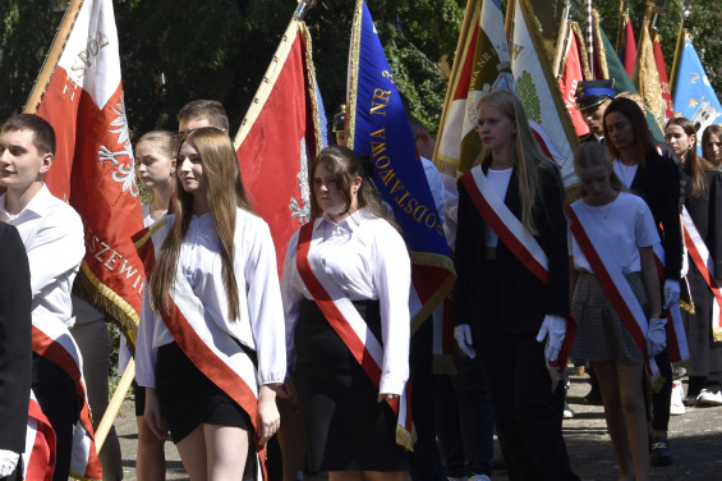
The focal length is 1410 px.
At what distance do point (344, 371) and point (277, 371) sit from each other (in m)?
0.70

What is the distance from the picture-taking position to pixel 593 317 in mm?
7119

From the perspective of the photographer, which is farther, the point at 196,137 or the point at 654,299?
the point at 654,299

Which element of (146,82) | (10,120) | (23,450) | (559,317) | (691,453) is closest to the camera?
(23,450)

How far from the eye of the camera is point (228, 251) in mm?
5105

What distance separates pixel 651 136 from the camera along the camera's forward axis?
807 cm

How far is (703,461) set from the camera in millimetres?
8137

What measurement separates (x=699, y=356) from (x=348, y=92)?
3.62 metres

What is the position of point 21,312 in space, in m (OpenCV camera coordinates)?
(-1.06, 0.23, 4.36)

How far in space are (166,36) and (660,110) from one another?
48.0ft

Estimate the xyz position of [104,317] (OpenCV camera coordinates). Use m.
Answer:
(-1.24, 0.37, 6.80)

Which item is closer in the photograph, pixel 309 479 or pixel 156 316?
pixel 156 316

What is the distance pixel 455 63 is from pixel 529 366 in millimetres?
2672

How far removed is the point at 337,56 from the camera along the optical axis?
91.5 feet

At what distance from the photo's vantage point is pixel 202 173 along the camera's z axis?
5138mm

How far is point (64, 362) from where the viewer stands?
16.4 ft

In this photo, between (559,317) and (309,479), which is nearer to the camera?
(559,317)

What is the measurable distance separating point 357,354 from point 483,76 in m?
3.01

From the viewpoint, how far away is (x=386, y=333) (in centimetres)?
565

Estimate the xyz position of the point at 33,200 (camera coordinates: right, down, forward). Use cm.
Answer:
(-120, -15, 513)

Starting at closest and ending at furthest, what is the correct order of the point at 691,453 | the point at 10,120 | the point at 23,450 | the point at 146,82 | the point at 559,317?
the point at 23,450, the point at 10,120, the point at 559,317, the point at 691,453, the point at 146,82

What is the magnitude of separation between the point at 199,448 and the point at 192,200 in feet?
2.98

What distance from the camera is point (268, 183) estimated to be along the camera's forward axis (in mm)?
7159
